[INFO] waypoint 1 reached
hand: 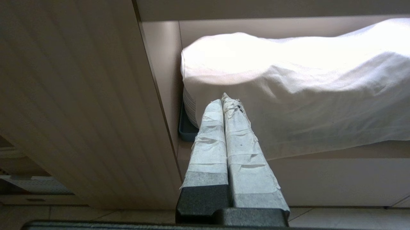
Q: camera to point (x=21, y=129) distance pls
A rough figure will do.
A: 0.46 m
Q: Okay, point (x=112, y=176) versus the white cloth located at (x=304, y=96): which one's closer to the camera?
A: the white cloth located at (x=304, y=96)
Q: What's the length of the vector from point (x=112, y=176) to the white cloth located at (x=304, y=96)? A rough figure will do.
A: 0.59 m
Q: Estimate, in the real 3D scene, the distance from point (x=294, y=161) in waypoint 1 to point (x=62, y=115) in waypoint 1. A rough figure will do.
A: 0.57 m
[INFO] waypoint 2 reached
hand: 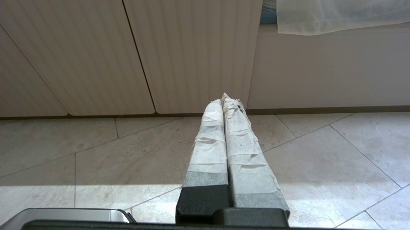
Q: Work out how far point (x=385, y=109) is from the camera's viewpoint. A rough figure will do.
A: 0.95 m
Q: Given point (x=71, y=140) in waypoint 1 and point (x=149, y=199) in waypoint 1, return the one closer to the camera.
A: point (x=71, y=140) in waypoint 1
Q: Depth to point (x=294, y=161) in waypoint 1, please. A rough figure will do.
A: 0.57 m
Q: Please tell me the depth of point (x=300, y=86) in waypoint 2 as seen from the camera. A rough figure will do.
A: 0.84 m
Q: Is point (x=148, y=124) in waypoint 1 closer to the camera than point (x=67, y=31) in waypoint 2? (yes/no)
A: yes
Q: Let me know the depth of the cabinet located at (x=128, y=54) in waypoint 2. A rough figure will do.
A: 0.72 m
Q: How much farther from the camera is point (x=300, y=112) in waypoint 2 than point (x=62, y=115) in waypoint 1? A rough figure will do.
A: 0.54 m
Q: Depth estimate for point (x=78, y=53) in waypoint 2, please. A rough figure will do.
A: 0.72 m
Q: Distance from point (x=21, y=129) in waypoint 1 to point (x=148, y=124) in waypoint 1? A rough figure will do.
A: 0.29 m
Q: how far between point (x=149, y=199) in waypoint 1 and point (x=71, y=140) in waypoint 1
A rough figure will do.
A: 0.38 m
